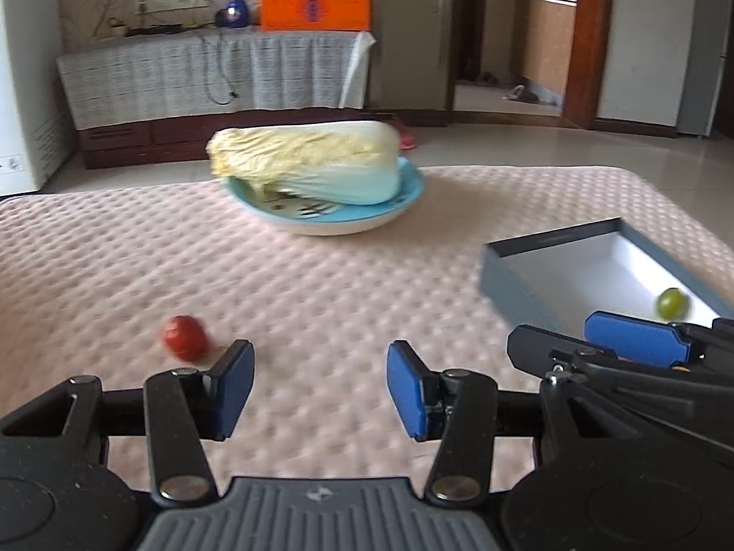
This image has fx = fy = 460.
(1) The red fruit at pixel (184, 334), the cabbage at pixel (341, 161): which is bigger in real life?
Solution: the cabbage
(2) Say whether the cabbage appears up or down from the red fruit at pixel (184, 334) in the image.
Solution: up
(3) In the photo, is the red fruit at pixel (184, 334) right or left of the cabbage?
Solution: left
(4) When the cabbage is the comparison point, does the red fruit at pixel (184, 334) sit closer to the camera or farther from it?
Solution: closer
